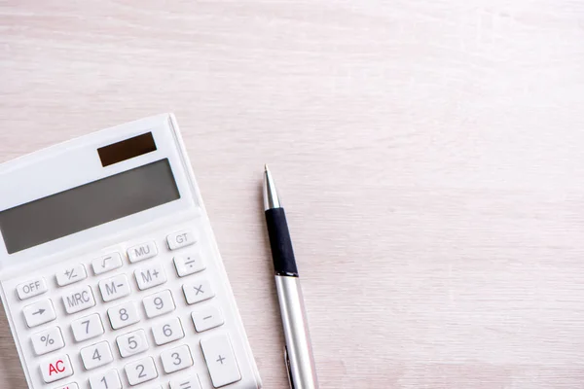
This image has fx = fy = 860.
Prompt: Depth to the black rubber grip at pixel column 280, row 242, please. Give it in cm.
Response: Looks like 40.9cm.

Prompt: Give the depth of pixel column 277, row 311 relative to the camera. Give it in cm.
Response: It's 41.1cm away.

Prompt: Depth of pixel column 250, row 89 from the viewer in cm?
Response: The camera is 42.7cm from pixel column 250, row 89.

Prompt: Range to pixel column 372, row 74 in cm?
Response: The depth is 42.9cm.

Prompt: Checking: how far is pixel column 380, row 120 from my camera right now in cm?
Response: 42.6cm from the camera.

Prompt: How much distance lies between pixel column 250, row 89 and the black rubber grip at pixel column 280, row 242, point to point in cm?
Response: About 7.8cm, straight-line.

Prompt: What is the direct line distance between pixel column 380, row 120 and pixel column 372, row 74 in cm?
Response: My estimate is 2.3cm.

